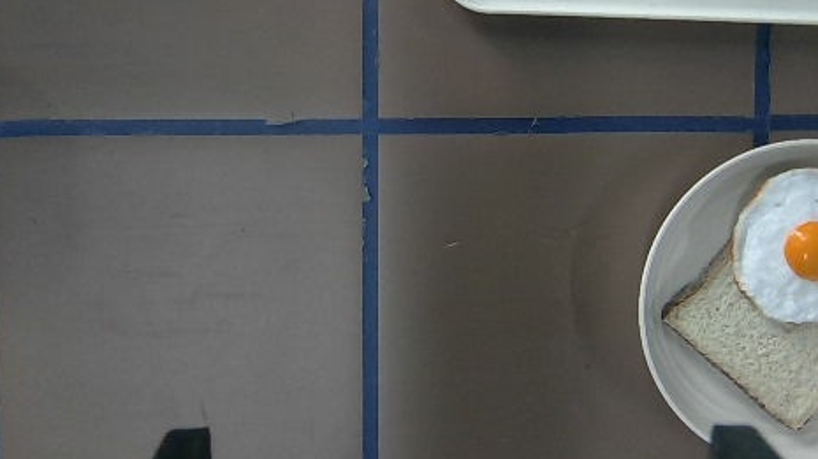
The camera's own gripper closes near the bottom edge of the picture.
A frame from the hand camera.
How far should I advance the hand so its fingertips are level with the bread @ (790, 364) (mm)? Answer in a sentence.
Moving straight along its axis, the tool tip reaches the level of the bread @ (790, 364) after 325 millimeters.
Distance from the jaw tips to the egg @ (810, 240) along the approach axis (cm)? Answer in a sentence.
Projected onto the approach axis, the distance from the fingertips to the egg @ (810, 240) comes to 31.7 centimeters.
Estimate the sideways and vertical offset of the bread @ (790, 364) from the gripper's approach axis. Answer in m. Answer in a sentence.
The in-plane displacement from the gripper axis to the bread @ (790, 364) amounts to 0.227 meters right and 0.106 meters down.
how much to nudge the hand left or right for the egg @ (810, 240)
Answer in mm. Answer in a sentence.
Compared with the fingertips, the egg @ (810, 240) sits off to the side by 230 millimeters right.
